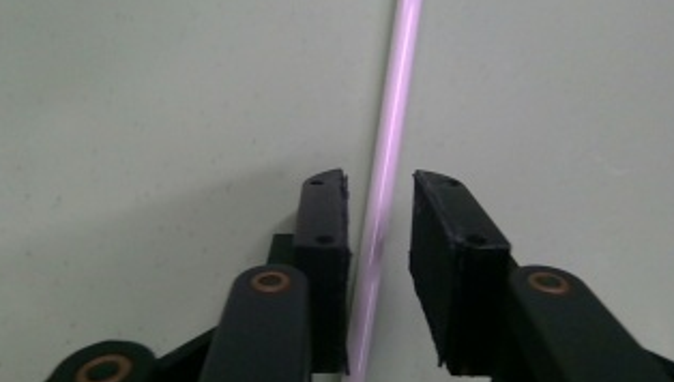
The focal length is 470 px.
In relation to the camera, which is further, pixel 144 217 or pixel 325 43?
pixel 325 43

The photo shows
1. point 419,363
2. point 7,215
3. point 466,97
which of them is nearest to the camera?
point 7,215

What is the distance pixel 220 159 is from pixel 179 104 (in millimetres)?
16

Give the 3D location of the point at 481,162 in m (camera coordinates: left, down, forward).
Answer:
(-0.043, -0.009, 0.139)

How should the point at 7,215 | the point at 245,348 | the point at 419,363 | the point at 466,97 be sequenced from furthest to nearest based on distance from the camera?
the point at 466,97
the point at 419,363
the point at 7,215
the point at 245,348

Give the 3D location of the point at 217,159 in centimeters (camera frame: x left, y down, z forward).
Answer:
(2.8, -0.7, 10.8)

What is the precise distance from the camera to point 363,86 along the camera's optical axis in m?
0.127

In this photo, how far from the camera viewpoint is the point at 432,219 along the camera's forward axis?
0.289ft

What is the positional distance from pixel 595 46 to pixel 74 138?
170mm

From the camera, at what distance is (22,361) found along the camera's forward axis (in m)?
0.086

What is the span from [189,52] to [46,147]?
0.124 feet

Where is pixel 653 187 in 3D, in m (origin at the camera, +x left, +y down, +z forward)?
(-0.114, -0.001, 0.168)

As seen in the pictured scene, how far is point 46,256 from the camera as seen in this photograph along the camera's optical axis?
0.091 meters

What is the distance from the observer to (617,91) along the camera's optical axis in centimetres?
17.0

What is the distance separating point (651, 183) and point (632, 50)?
0.169 feet

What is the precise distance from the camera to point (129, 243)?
9.7cm

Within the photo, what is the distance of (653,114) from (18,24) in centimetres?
20.1

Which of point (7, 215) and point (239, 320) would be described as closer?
point (239, 320)

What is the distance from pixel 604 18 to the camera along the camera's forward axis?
17.4cm

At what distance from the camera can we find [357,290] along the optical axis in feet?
0.381

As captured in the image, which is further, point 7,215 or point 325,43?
point 325,43

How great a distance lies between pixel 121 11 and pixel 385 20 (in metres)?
0.069

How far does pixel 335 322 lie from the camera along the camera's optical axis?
0.251 feet
